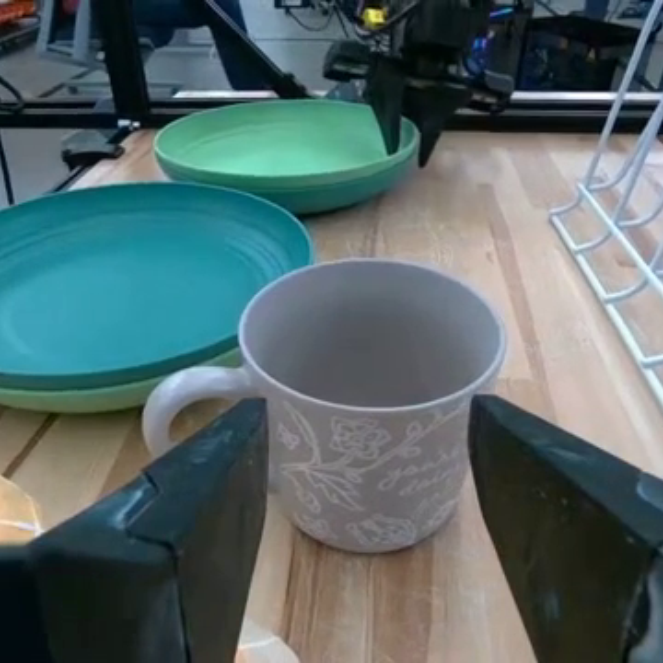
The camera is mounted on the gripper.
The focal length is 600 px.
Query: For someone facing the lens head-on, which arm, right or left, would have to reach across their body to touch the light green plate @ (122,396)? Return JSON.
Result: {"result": "left"}
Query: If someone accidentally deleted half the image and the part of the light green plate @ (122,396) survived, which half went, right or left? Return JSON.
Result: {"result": "right"}
